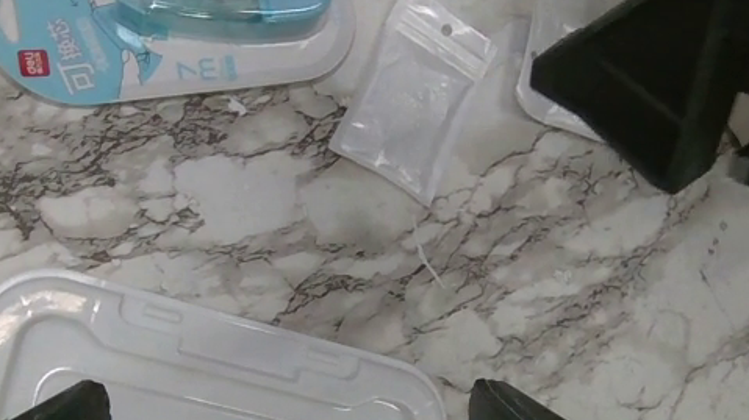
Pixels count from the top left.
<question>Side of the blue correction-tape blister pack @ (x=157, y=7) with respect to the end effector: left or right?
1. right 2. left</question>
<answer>2</answer>
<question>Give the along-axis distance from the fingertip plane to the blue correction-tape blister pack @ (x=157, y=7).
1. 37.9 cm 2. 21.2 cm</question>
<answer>2</answer>
